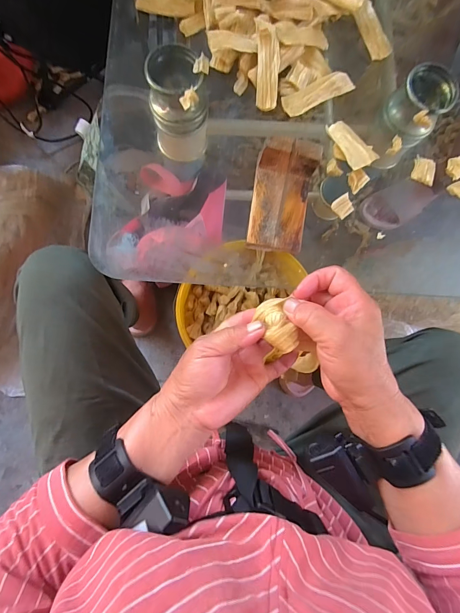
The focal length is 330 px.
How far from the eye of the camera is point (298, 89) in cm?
40.2

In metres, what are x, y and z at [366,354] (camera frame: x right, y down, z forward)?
(0.101, 0.035, 0.243)

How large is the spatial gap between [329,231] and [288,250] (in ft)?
1.738

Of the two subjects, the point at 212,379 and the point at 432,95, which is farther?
the point at 432,95

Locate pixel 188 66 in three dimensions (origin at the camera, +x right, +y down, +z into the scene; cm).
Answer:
(-5.3, -30.4, 41.4)

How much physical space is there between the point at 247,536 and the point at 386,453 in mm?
122

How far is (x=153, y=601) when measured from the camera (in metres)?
0.174

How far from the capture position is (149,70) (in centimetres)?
40.9

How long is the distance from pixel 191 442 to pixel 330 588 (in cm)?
13.6

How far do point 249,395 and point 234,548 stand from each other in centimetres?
11.2

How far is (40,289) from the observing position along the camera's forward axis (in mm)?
340

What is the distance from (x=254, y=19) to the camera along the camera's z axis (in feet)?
1.319

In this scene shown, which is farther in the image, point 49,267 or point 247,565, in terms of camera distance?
point 49,267

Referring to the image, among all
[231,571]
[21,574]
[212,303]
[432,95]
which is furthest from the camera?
[212,303]

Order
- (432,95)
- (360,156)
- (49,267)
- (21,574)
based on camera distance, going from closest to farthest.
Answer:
(21,574)
(49,267)
(360,156)
(432,95)

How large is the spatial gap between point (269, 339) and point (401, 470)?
0.139 meters

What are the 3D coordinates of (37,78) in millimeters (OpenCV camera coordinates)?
(-482, -569, 819)

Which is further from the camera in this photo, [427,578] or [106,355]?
[106,355]

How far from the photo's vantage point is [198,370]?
0.886 ft

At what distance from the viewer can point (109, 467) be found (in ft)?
0.862

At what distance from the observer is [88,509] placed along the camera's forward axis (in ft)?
0.842

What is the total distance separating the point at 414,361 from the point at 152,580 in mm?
346

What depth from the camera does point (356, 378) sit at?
241mm
